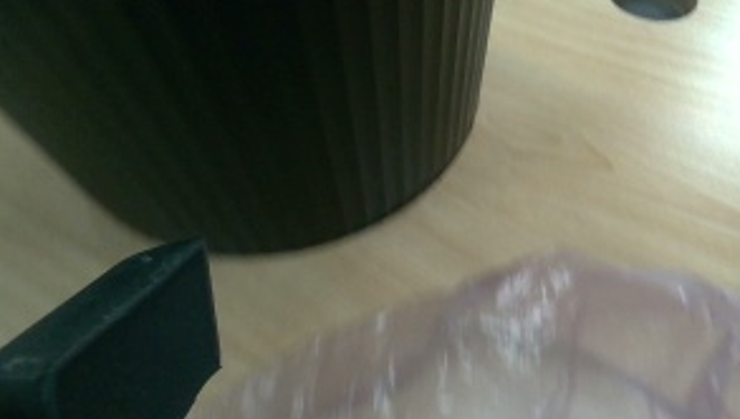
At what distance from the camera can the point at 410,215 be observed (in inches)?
8.98

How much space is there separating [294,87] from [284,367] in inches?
3.92

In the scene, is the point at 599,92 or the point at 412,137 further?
the point at 599,92

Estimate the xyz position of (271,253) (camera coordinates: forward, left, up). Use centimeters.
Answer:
(22.1, 3.8, -1.7)

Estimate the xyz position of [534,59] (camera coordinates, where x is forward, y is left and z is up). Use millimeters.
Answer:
(275, -85, 77)

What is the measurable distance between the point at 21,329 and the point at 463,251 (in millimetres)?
167

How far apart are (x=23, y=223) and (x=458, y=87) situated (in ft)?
0.619

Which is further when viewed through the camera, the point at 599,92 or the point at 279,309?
the point at 599,92

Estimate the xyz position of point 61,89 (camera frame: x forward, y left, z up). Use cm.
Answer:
(15.1, 7.8, 3.1)

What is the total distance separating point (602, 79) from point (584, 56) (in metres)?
0.018

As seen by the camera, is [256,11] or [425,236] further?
[425,236]

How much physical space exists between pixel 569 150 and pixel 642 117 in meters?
0.042

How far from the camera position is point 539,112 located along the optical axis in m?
0.254

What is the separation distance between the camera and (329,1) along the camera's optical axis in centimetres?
13.6

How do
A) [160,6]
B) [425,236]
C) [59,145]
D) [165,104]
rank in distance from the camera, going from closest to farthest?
[160,6] < [165,104] < [59,145] < [425,236]

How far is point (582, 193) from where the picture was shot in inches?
8.87

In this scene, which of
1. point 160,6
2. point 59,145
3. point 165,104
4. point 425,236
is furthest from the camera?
point 425,236

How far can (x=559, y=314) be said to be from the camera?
19.5 centimetres

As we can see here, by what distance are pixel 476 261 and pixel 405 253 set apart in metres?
0.028

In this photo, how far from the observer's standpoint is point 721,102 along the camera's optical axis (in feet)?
0.809

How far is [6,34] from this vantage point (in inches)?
5.42

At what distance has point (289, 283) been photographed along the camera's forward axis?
0.216m

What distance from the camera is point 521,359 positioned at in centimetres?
18.7
